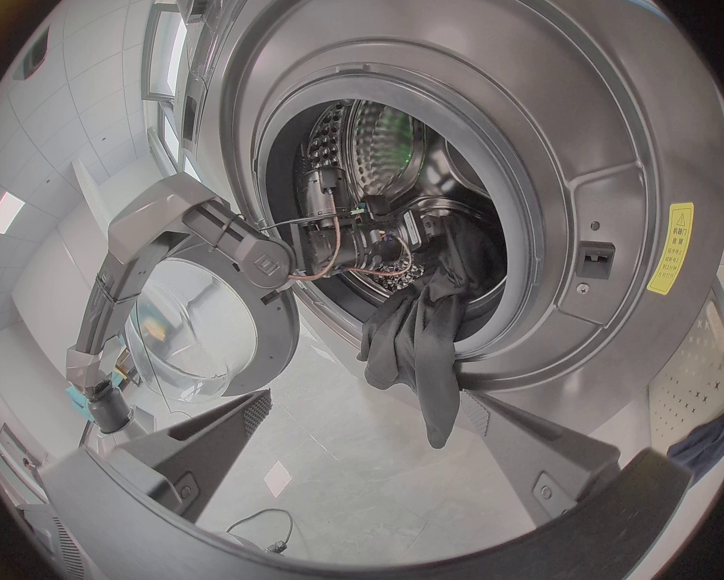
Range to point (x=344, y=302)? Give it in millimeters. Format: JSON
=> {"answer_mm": 347}
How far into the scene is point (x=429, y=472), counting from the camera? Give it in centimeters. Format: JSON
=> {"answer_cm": 35.1}
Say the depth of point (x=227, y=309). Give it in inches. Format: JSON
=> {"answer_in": 12.5}
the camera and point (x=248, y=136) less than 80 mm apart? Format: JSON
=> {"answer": false}
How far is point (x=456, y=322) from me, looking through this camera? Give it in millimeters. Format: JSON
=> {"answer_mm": 236}
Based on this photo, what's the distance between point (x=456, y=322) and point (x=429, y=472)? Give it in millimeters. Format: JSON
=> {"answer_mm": 389}
